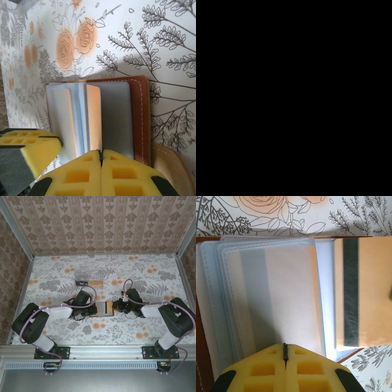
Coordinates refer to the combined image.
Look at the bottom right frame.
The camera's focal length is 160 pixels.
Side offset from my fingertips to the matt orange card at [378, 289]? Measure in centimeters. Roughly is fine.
right 7 centimeters
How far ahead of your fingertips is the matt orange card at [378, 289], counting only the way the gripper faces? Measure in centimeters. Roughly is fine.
4 centimeters
